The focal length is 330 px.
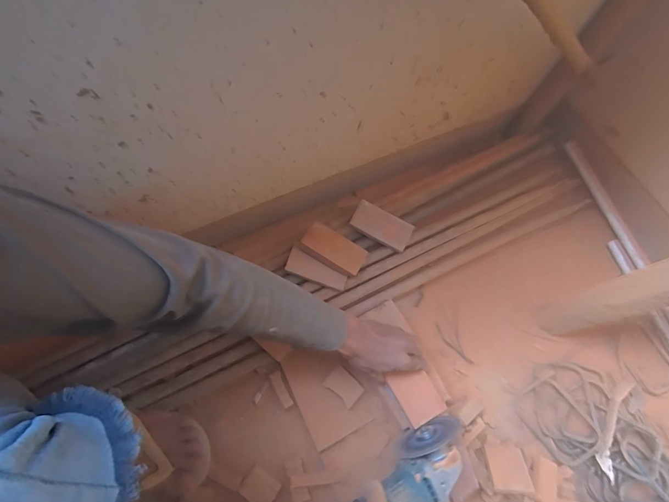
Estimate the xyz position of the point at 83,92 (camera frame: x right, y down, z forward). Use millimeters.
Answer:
(-227, -143, 302)

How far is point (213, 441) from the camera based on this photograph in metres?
0.562

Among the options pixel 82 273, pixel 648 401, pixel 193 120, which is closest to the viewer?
pixel 82 273

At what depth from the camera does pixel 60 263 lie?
23.7 centimetres

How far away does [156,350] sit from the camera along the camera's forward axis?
1.880 feet

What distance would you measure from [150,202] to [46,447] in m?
0.340

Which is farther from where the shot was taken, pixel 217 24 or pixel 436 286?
pixel 436 286

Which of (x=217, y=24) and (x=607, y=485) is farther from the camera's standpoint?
(x=607, y=485)

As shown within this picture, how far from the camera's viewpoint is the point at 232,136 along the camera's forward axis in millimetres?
426

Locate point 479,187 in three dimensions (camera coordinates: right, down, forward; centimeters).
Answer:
(31.8, -14.0, 73.2)

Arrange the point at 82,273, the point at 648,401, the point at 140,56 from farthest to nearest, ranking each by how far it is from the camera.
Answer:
the point at 648,401 → the point at 140,56 → the point at 82,273

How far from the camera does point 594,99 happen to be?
69.0 centimetres

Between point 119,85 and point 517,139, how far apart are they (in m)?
0.793

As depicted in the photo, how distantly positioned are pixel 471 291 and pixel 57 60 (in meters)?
0.691

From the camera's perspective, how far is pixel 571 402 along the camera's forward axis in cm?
61.4

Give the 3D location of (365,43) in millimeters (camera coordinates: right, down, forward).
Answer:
(38, -256, 412)

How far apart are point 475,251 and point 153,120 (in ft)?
2.000

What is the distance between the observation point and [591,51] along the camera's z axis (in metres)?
0.616

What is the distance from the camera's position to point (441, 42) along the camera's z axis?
1.515 ft

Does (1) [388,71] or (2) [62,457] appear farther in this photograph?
(1) [388,71]

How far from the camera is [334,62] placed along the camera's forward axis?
1.343 ft

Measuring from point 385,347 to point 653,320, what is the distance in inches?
24.17

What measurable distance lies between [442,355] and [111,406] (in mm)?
542
